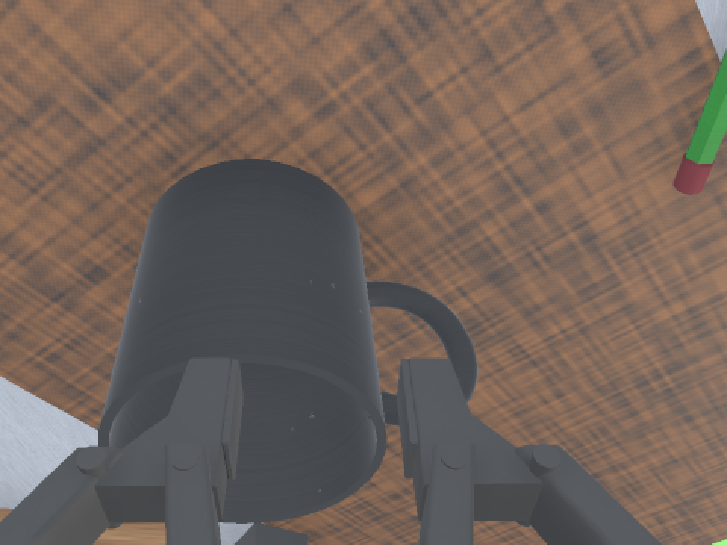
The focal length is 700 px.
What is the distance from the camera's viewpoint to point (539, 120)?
0.24 meters

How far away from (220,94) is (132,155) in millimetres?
39

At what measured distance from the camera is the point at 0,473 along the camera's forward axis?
14.10 inches

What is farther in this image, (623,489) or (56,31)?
(623,489)

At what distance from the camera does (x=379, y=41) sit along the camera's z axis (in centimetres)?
22.0

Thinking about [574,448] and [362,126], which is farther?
[574,448]

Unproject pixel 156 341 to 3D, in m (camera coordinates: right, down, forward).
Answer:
(-0.056, 0.019, 0.186)

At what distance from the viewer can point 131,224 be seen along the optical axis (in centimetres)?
25.8

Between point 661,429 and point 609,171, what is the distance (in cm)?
17.9

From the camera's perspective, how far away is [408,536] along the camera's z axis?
1.420 feet

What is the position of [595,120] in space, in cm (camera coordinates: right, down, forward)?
(8.1, -5.3, 24.7)

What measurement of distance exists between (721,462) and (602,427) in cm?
8.8

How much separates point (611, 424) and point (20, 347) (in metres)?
0.29

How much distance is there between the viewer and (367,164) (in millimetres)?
250

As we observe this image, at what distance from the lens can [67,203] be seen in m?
0.25

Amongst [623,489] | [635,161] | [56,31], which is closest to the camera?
[56,31]

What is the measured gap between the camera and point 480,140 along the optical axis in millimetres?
248
